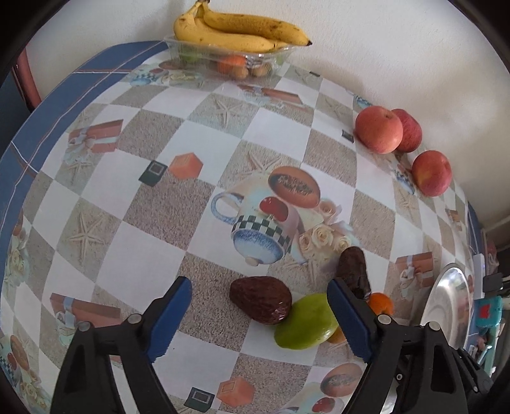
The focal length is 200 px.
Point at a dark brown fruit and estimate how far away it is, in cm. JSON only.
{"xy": [260, 299], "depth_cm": 12.5}
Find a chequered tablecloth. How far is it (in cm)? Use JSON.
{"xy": [178, 197], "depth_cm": 16.0}
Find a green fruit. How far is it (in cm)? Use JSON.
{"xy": [307, 322], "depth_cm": 12.1}
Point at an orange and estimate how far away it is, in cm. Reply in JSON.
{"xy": [380, 302], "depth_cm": 14.3}
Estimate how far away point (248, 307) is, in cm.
12.7
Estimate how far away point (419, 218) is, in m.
0.218
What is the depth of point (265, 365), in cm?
13.1
